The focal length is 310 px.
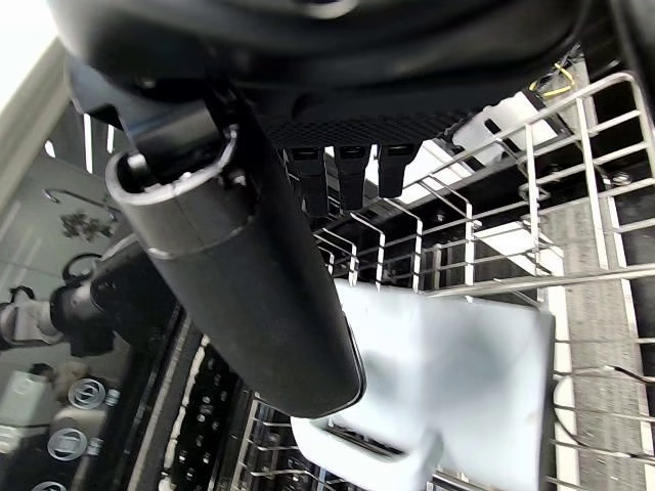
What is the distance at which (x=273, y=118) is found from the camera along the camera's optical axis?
0.199 feet

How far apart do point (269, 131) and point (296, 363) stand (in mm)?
57

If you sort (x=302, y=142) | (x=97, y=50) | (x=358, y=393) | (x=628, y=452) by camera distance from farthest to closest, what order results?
(x=628, y=452) > (x=358, y=393) > (x=302, y=142) > (x=97, y=50)

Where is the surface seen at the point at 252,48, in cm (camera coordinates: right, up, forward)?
(-1.1, 2.9, 4.4)

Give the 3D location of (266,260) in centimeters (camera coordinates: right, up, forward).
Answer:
(-1.2, -0.1, 6.1)

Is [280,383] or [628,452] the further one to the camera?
[628,452]

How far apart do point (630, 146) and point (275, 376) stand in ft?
0.638

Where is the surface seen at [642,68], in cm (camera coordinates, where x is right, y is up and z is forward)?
(13.5, 8.0, 12.8)

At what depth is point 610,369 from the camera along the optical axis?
155mm

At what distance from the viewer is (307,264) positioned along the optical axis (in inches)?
2.79

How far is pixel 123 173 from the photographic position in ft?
0.168

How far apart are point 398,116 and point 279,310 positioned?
0.048 metres

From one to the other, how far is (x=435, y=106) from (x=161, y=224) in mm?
55

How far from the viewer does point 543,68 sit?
53 millimetres

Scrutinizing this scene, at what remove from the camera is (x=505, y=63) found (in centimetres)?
5.1

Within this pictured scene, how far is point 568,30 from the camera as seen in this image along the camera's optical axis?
4.8 centimetres

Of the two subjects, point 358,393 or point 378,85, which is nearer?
point 378,85

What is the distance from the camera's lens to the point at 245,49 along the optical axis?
0.144 ft

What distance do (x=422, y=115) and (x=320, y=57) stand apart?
2.8 centimetres

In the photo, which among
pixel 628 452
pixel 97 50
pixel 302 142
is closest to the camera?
pixel 97 50

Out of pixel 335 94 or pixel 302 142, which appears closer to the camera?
pixel 335 94

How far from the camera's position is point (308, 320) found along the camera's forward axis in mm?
74

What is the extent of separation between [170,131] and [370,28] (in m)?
0.034
